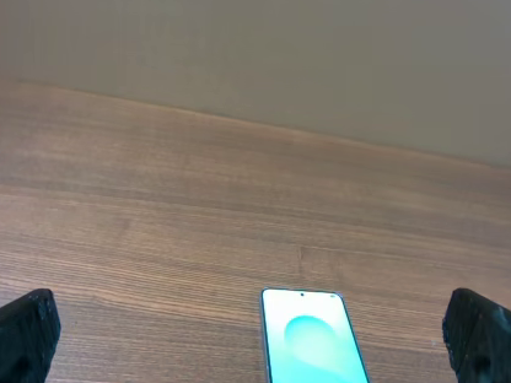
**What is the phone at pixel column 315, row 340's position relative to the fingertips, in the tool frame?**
Right by 1.8 inches; down by 6.8 inches; forward by 5.4 inches.

